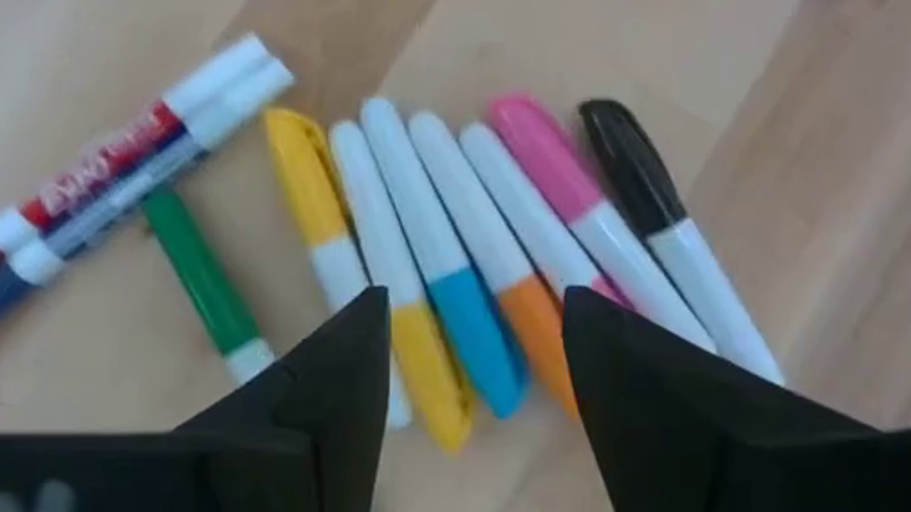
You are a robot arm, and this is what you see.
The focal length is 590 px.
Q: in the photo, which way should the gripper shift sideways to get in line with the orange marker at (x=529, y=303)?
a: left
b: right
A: b
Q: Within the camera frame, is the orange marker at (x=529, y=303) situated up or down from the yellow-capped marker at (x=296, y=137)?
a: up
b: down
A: b
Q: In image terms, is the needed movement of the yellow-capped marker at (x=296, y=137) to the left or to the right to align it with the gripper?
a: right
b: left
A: a
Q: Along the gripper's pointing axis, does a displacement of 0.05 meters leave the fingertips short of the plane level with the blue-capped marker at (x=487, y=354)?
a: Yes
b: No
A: b
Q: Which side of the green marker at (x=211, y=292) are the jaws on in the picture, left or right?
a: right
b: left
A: a
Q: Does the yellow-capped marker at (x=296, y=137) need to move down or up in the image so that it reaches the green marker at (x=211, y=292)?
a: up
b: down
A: b
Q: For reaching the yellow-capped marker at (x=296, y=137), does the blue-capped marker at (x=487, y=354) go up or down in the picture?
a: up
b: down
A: a
